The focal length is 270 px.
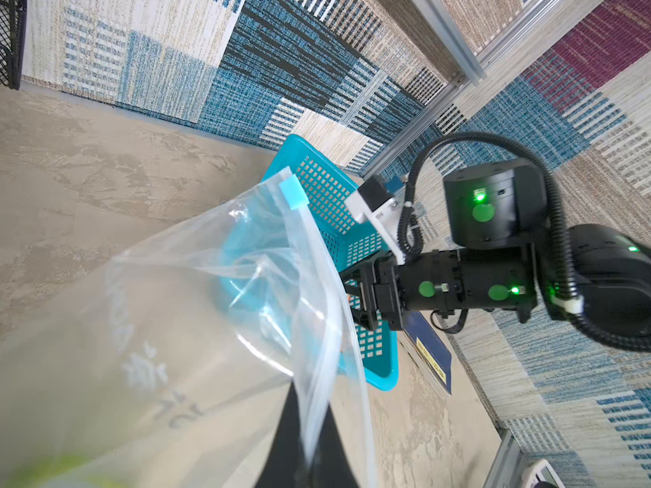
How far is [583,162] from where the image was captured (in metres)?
0.585

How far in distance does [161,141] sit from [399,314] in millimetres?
434

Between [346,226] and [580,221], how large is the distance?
0.478 metres

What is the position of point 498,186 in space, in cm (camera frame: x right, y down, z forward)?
(13.5, -4.3, 22.3)

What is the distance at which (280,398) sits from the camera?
1.022 ft

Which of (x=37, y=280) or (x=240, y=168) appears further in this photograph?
(x=240, y=168)

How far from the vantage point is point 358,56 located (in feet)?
1.818

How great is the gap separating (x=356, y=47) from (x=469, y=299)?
0.499 meters

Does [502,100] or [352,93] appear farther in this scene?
[502,100]

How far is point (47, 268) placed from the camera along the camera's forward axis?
0.846 ft

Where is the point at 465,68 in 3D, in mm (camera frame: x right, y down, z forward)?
(312, -370, 622)

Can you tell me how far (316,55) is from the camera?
0.515m

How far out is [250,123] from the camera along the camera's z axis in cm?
57.5

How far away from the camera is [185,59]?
0.420 meters

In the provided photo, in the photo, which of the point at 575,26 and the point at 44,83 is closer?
the point at 44,83

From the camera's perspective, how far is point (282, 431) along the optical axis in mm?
72

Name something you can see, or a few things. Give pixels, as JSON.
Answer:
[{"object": "zipper", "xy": [324, 271]}]

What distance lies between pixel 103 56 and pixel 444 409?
809 mm
